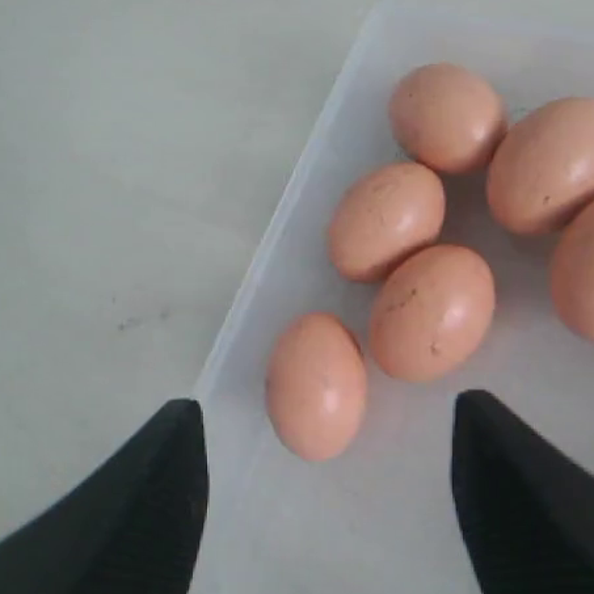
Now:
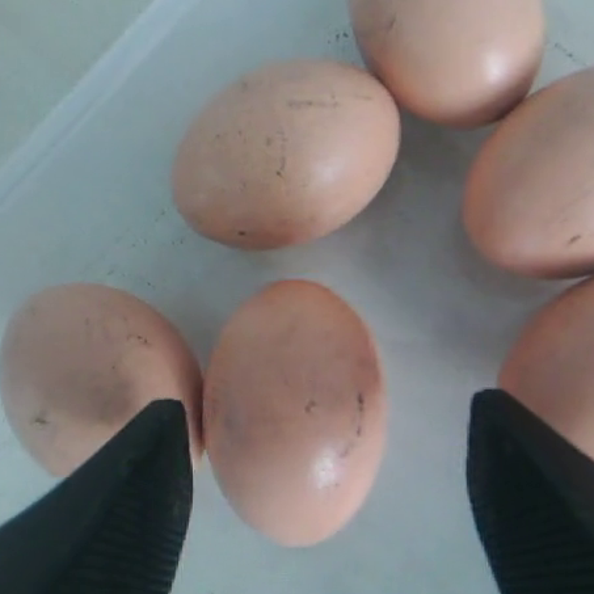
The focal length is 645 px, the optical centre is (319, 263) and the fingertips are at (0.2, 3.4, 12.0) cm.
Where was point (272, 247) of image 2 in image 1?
[390, 271]
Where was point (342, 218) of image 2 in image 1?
[426, 238]
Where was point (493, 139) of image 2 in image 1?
[490, 168]
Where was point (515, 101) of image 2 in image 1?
[496, 143]
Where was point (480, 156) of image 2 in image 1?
[487, 181]
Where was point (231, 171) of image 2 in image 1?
[354, 235]
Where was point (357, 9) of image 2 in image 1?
[397, 134]
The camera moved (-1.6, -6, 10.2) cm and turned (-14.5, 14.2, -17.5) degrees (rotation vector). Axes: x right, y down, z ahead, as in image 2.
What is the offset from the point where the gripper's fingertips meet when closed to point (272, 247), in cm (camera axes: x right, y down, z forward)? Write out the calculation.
In image 1: (390, 271)
Lens distortion: small
Corrected for the turn = (390, 271) rotated by (14.5, -14.2, 17.5) degrees = (250, 103)
Shift in y = 103 - 247 = -144 px
Pixels from centre = 103 - 263 = -160 px
Depth = (focal length * move down - pixels from centre * move ahead) / shift = (645 * (-6) - (-160) * 10.2) / (-144) = (-3870 - (-1632)) / (-144) = -2238 / (-144) = 15.5 cm
Right of the camera = (x - centre x) * depth / focal length = (272 - 319) * 15.5 / 645 = -1.1 cm
Down from the camera = (y - centre y) * depth / focal length = (247 - 263) * 15.5 / 645 = -0.4 cm
From the fingertips = (right, down, depth) - fingertips = (-1.1, -0.4, 15.5) - (0.2, 3.4, 12.0) = (-1.3, -3.8, 3.5) cm
Would the fingertips close on that exact spot? no
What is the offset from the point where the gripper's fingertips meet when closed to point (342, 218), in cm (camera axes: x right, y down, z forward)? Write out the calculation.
In image 1: (426, 238)
Lens distortion: small
Corrected for the turn = (426, 238) rotated by (14.5, -14.2, 17.5) degrees = (296, 83)
Shift in y = 83 - 218 = -135 px
Pixels from centre = 83 - 263 = -180 px
Depth = (focal length * move down - pixels from centre * move ahead) / shift = (645 * (-6) - (-180) * 10.2) / (-135) = (-3870 - (-1836)) / (-135) = -2034 / (-135) = 15.1 cm
Right of the camera = (x - centre x) * depth / focal length = (342 - 319) * 15.1 / 645 = 0.5 cm
Down from the camera = (y - centre y) * depth / focal length = (218 - 263) * 15.1 / 645 = -1.1 cm
From the fingertips = (right, down, depth) - fingertips = (0.5, -1.1, 15.1) - (0.2, 3.4, 12.0) = (0.3, -4.5, 3.1) cm
Would the fingertips close on that exact spot? no
